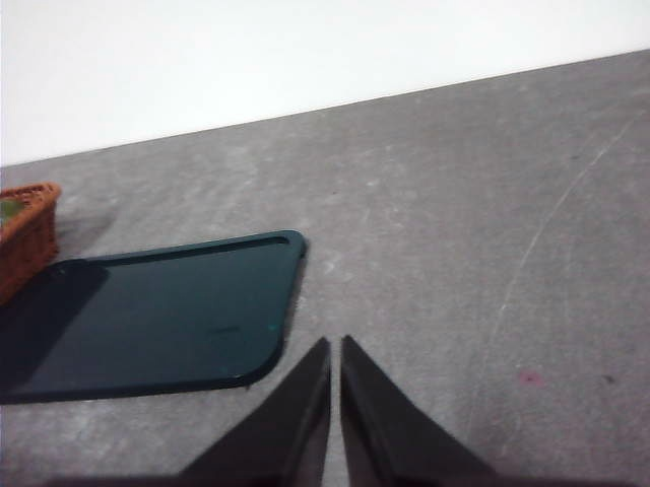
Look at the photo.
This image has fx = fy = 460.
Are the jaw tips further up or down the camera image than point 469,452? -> up
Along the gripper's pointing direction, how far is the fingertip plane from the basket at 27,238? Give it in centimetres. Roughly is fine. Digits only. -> 30
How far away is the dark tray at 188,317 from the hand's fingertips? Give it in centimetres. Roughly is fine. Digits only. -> 24
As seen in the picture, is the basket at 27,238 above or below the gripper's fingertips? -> above
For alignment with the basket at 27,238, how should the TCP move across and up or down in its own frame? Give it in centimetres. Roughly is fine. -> left: 29, then down: 8
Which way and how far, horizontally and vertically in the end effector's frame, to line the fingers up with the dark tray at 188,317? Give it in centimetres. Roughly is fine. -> left: 11, then down: 10
